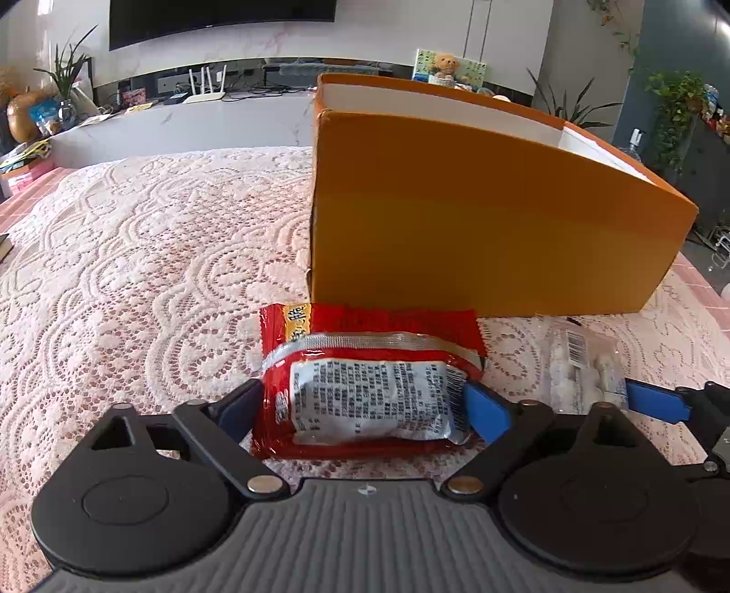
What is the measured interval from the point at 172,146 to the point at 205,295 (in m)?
1.595

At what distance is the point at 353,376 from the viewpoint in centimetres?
12.9

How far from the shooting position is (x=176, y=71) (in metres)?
1.258

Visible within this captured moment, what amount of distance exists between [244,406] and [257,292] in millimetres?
104

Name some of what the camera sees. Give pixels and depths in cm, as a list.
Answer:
- red packet (365, 379): 12.9 cm
- orange box (479, 215): 15.5 cm

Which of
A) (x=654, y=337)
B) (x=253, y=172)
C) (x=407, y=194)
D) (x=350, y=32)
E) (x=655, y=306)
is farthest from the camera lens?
(x=350, y=32)

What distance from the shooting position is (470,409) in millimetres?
125

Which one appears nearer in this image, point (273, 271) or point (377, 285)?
point (377, 285)

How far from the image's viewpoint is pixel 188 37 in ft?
3.705

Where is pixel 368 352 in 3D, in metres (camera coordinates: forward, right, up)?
(0.138, 0.001, -0.020)

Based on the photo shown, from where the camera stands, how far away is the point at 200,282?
0.207 meters

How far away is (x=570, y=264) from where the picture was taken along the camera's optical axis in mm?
185

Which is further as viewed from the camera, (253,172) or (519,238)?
(253,172)

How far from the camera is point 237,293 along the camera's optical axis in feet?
0.664

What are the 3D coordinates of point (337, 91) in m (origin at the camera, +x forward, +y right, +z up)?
(0.276, -0.027, 0.202)

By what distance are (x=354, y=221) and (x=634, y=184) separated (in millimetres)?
167

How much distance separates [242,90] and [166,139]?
44.8 cm

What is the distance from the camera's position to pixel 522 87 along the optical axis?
152.1 cm
